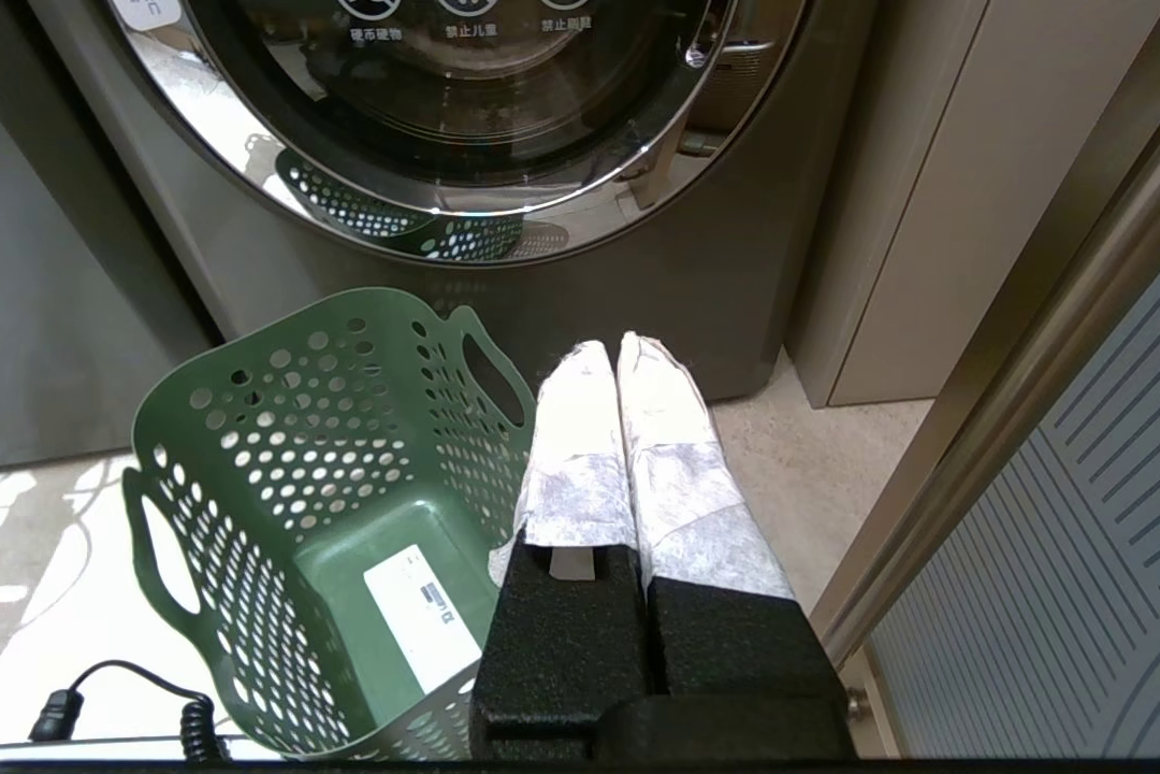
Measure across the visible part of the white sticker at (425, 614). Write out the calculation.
Real span: about 6.7 cm
Edges: (393, 633), (450, 601)
Span in pixels = sqrt((450 - 393)^2 + (633 - 601)^2) = 65 px
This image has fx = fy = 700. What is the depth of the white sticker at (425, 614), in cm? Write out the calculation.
Depth = focal length * real span / span in pixels = 700 * 6.7 / 65 = 72.2 cm
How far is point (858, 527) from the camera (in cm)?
78.3
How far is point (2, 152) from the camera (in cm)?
59.3
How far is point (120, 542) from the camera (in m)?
0.841
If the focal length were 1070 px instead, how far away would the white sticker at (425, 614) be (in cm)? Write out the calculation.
Depth = focal length * real span / span in pixels = 1070 * 6.7 / 65 = 110.3 cm
